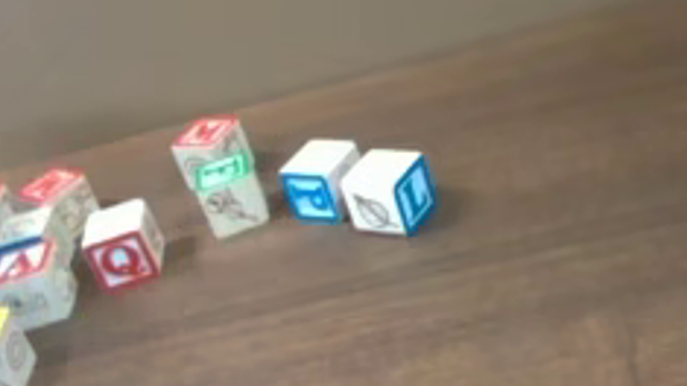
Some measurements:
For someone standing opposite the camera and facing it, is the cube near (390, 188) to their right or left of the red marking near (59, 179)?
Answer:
Left.
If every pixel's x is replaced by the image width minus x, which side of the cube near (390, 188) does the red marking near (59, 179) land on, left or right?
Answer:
Right.
